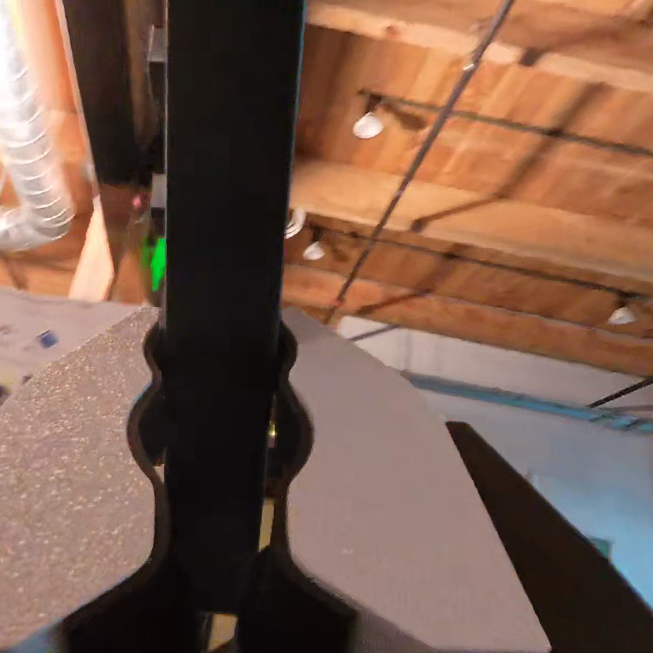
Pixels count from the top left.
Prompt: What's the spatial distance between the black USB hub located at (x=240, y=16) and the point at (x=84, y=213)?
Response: 434.0 cm

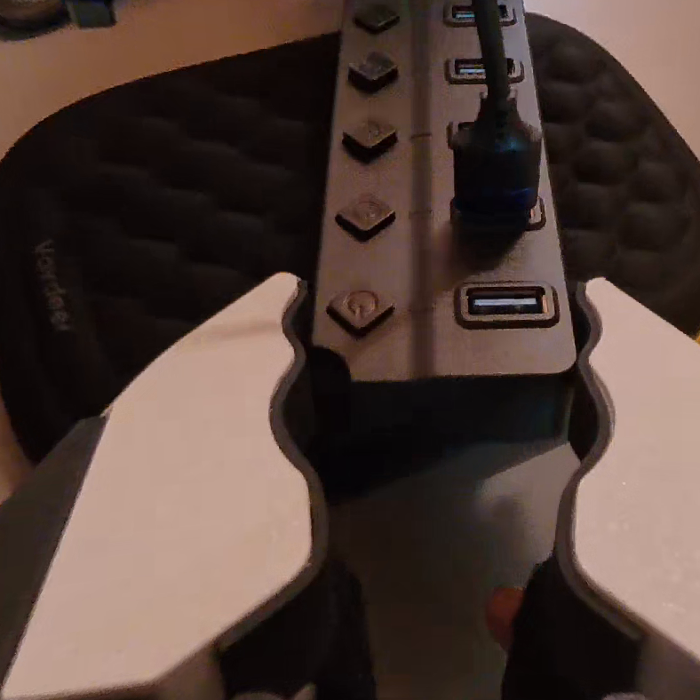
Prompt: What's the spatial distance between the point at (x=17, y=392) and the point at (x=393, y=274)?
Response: 8.5 cm

